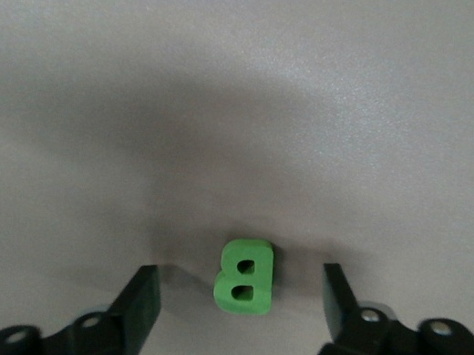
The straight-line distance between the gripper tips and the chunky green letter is 0.4 in.
